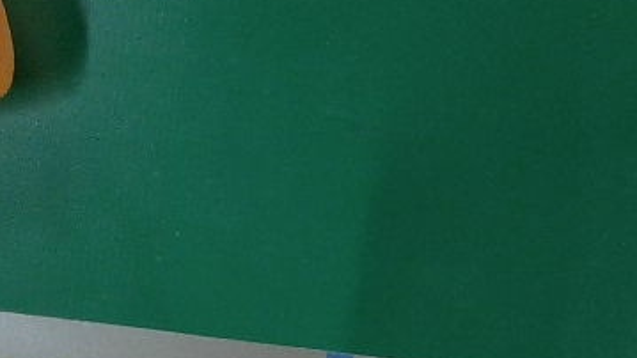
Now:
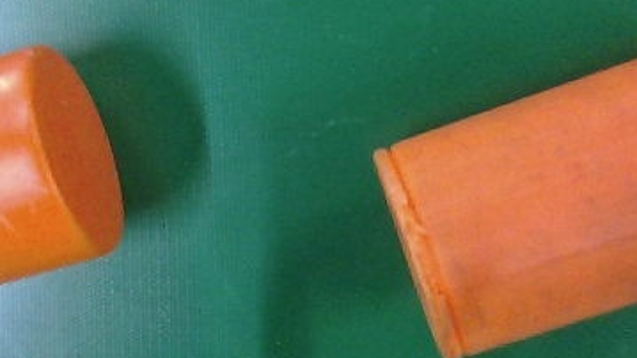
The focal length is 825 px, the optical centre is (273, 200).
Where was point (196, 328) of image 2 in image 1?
[211, 167]
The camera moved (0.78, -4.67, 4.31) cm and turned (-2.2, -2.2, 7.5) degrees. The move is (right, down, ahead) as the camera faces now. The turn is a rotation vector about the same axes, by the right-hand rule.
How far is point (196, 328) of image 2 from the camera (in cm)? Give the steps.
Same point in image 1: (211, 167)
Lens distortion: small
Corrected for the turn = (211, 167) rotated by (2.2, 2.2, -7.5) degrees = (237, 142)
Parallax in y = 142 - 328 = -186 px
Pixels from centre = 142 - 200 = -58 px
Depth = (focal length * move down - pixels from centre * move ahead) / parallax = (825 * (-4.67) - (-58) * 4.31) / (-186) = (-3852.75 - (-249.98)) / (-186) = -3602.77 / (-186) = 19.4 cm
